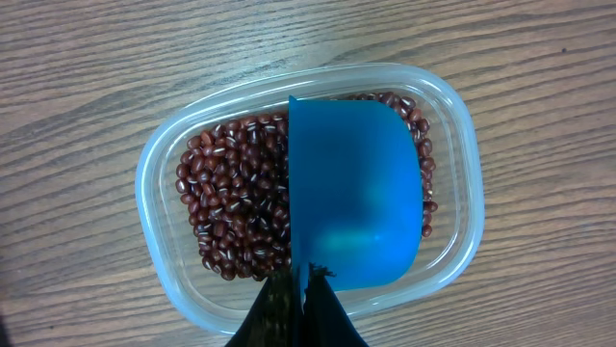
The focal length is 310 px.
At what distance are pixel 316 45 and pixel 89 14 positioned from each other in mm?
141

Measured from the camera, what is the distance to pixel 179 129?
5.35 inches

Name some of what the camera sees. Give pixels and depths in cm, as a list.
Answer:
- tub (157, 193): 14.1 cm
- beans (236, 208): 16.0 cm
- scoop (356, 193): 10.5 cm

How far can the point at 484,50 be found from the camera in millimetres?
212

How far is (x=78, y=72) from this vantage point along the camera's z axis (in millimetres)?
194

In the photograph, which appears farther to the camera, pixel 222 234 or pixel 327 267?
pixel 222 234

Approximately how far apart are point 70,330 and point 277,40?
247mm

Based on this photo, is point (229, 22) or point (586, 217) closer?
point (229, 22)

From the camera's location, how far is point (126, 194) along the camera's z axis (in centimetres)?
20.8

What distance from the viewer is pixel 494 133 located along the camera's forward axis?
8.70 inches

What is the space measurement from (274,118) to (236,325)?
104mm

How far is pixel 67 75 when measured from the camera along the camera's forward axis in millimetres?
194

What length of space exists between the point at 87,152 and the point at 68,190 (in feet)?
0.09

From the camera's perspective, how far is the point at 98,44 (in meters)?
0.19

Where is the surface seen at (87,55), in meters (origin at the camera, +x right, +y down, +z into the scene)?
(-0.136, -0.073, 0.193)

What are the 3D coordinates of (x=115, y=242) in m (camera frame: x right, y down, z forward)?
(-0.131, 0.048, 0.212)

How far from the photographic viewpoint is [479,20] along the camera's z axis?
8.20 inches
